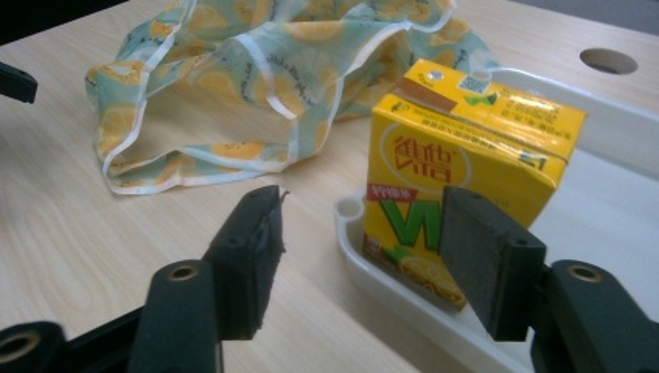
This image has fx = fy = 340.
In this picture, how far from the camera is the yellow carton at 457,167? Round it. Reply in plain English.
About 12 cm from the camera.
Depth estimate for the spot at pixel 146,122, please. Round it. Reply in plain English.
Depth: 30 cm.
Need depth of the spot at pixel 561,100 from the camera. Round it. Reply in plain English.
Depth: 24 cm.
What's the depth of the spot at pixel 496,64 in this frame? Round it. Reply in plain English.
29 cm from the camera.
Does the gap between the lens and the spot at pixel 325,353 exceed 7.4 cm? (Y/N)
Y
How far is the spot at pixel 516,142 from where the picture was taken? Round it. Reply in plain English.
It's 11 cm away.
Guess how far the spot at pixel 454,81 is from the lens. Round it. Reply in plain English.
The spot at pixel 454,81 sits about 13 cm away.
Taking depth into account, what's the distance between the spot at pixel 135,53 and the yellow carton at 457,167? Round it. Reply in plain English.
roughly 29 cm
